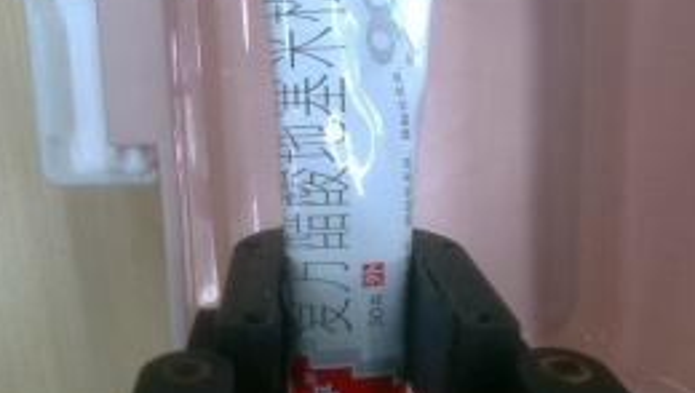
1. From the camera's point of view, is the latch located at [86, 65] more than 9 cm away?
1) No
2) Yes
2
2. So how far away from us is the spot at [338, 36] in this picture?
1) 17.4 cm
2) 8.0 cm
3) 3.7 cm
4) 1.7 cm
2
3. Please report how much more distance separates the camera from the pink wall located at [661, 159] than from the spot at [113, 169].
1) 9.3 cm
2) 5.5 cm
1
4. Looking at this photo, what's the depth of the spot at [690, 54]?
1) 12.6 cm
2) 19.4 cm
2
5. How far from the camera would you say the tube located at [340, 118] is?
1) 25.8 cm
2) 14.6 cm
3) 4.6 cm
4) 8.2 cm
4
6. Compare the depth of the spot at [212, 156] and the spot at [474, 322]; which is closer to the camera?
1) the spot at [474, 322]
2) the spot at [212, 156]
1
7. Give me the depth of the spot at [330, 252].
1) 8.5 cm
2) 12.3 cm
1
